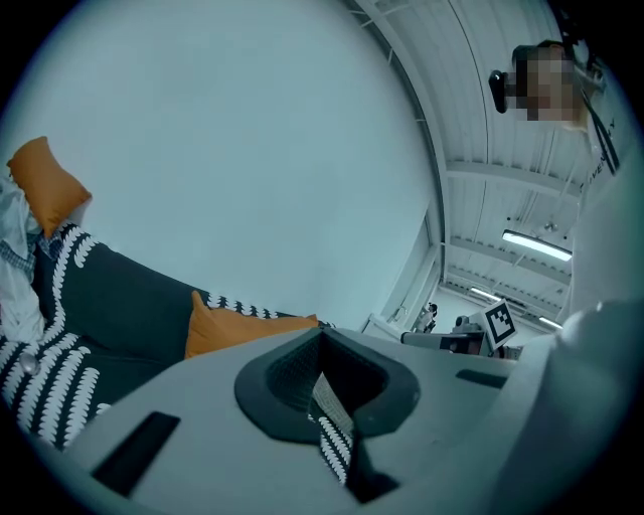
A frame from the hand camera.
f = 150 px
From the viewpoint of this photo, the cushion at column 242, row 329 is 360 millimeters away.
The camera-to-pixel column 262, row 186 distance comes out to 517 millimeters.
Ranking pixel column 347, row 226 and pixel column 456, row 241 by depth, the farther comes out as pixel column 456, row 241.
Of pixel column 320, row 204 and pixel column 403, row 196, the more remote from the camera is pixel column 403, row 196.
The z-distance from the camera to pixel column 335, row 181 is 721 millimeters.
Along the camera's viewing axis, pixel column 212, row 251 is 466 millimeters out.
